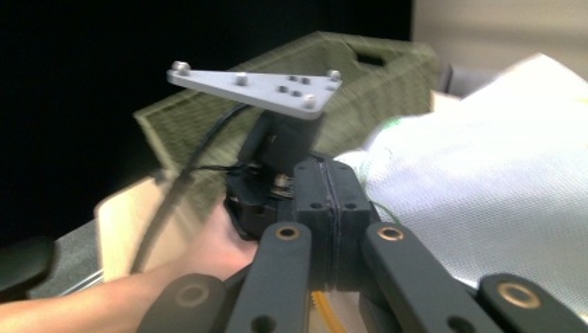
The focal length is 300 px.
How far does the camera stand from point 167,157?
13.82 inches

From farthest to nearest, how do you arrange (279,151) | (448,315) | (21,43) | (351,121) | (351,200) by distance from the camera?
(21,43) > (351,121) > (279,151) > (351,200) > (448,315)

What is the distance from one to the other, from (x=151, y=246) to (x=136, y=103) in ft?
2.839

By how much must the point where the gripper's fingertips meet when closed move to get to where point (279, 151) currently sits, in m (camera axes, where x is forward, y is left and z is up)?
(0.044, 0.016, 0.014)

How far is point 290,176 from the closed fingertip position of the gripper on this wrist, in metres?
0.053

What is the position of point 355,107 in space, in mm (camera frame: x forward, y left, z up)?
(373, -77, 72)

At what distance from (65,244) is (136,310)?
1.626 metres

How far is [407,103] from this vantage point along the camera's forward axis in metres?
0.421

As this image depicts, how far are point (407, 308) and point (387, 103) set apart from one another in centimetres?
38.0

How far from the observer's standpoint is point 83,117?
106.2 centimetres

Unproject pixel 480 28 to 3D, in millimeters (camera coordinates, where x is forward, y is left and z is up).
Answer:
(1359, -850, 626)

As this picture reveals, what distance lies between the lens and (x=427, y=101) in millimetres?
443

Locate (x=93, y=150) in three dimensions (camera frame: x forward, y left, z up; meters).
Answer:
(1.145, 0.764, 0.060)

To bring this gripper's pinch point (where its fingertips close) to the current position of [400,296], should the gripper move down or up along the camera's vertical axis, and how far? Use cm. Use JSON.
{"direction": "down", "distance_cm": 1.7}

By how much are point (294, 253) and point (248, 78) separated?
0.365ft

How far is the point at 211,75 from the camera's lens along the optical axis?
0.145 m

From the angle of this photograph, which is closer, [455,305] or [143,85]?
[455,305]

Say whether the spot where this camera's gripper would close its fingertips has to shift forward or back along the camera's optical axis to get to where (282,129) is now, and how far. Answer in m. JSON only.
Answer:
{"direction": "forward", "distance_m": 0.039}

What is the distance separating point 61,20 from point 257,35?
597 millimetres

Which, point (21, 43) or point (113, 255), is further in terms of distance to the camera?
point (21, 43)

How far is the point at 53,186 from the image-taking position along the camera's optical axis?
116.1 centimetres

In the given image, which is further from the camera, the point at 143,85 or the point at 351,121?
the point at 143,85

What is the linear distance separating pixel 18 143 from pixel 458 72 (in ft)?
6.803

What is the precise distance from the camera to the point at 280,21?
3.652ft

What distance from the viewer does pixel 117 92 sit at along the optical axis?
1.052 metres

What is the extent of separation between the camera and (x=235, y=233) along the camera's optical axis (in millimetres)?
178

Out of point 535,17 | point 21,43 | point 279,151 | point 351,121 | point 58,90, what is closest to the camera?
point 279,151
